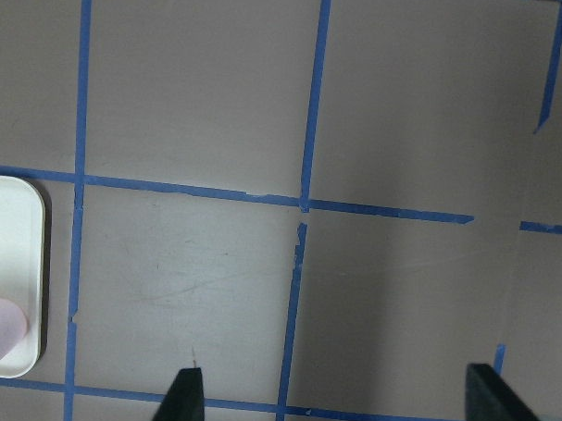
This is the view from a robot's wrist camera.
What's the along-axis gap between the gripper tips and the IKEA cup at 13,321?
I'd say 11.1in.
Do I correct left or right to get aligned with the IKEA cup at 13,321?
It's left for the IKEA cup at 13,321.
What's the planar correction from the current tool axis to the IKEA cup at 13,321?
It's 12.4in left and 3.2in down in the gripper's frame.
